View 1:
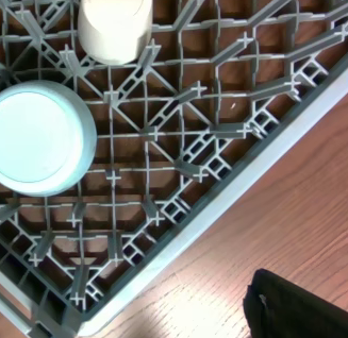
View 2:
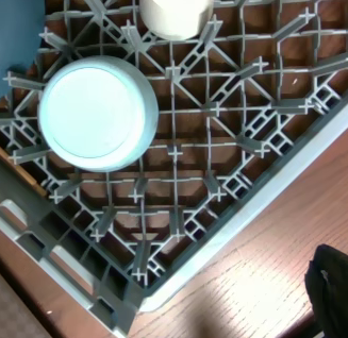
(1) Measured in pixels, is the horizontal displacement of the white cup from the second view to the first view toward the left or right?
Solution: left
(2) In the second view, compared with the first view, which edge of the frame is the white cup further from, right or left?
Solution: left
